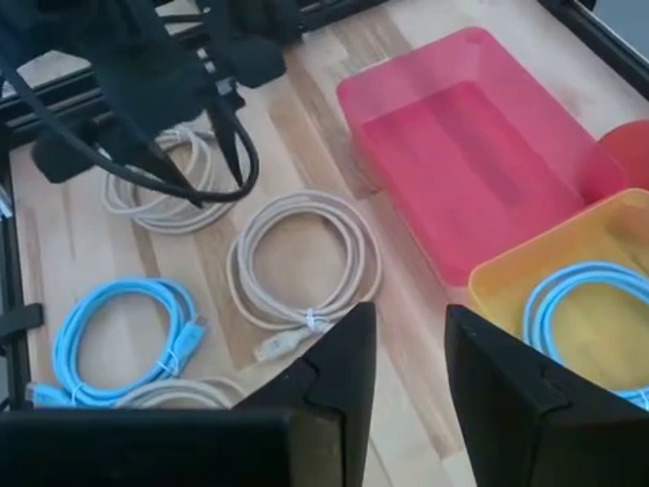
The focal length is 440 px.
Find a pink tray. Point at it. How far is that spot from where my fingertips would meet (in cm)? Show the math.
Where the fingertips would meet: pixel (412, 321), depth ≈ 10.9 cm
Pink tray: pixel (487, 163), depth ≈ 48.8 cm
Forward = object depth - fingertip depth = 48.8 - 10.9 = 37.9 cm
Right of the fingertips ≈ 12.0 cm
Down from the fingertips ≈ -11.1 cm
Distance = √(forward² + right² + down²) = √(37.9² + 12.0² + (-11.1)²) = 41.3 cm
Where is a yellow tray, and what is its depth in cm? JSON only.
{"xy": [610, 333], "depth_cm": 39.2}
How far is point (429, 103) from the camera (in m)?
0.535
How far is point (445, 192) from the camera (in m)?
0.476
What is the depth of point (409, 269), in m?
0.440
